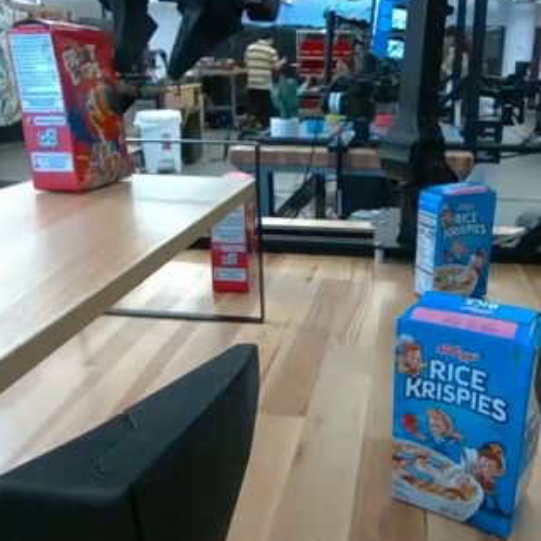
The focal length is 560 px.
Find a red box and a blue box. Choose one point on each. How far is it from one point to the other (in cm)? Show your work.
Red box: pixel (67, 81), depth ≈ 41.6 cm
Blue box: pixel (466, 415), depth ≈ 29.4 cm
Difference across the image ≈ 35.4 cm
Depth difference = 41.6 − 29.4 = 12.2 cm
Distance = √(difference across the image² + depth difference²) = √(35.4² + 12.2²) = 37.4 cm
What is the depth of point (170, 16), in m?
0.507
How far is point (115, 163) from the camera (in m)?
0.490
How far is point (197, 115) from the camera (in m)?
4.208
